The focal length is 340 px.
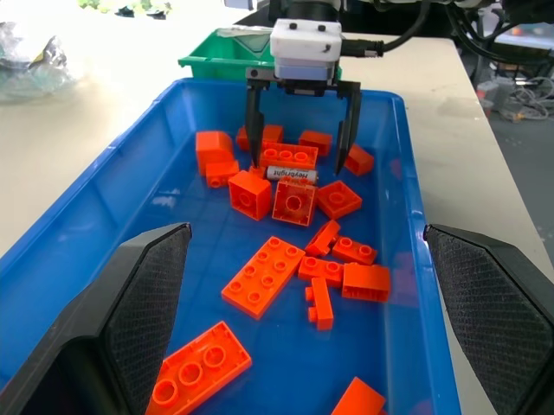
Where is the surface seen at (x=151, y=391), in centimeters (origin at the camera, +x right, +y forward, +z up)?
(-2.6, 7.0, -3.8)

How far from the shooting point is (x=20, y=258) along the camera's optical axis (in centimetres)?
18.1

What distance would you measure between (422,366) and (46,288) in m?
0.207

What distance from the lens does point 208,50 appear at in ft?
1.331

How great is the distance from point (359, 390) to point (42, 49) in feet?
1.782

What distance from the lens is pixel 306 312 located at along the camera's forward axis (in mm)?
217

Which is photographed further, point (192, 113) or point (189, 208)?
point (192, 113)

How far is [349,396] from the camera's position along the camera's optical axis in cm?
16.9

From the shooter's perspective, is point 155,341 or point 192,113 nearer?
point 155,341

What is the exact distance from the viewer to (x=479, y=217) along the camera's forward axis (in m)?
0.290

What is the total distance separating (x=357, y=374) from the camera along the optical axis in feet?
0.622

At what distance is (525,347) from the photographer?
6.1 centimetres

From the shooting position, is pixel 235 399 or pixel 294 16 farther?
pixel 294 16

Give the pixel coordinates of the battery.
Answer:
(293, 175)

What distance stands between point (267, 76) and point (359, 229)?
5.54 inches

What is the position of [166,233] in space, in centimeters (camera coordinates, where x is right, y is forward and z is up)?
(-2.7, 8.5, -0.6)

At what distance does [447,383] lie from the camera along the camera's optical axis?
5.29 inches

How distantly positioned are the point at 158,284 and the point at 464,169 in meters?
0.346
